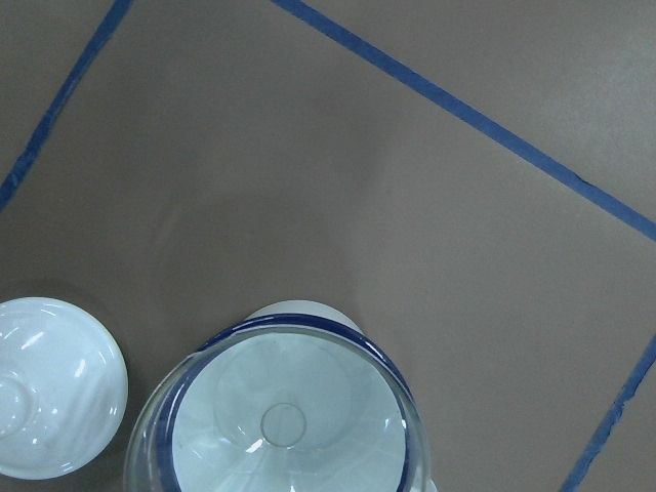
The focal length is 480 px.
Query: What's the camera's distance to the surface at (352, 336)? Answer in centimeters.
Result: roughly 20.4 centimeters
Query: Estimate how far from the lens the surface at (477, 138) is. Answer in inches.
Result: roughly 11.6 inches
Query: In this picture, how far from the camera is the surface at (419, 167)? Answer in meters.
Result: roughly 0.294 meters
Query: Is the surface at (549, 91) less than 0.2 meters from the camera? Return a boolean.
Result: false
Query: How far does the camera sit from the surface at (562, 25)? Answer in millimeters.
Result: roughly 295 millimeters
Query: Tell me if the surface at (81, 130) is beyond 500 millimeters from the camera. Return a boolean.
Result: false
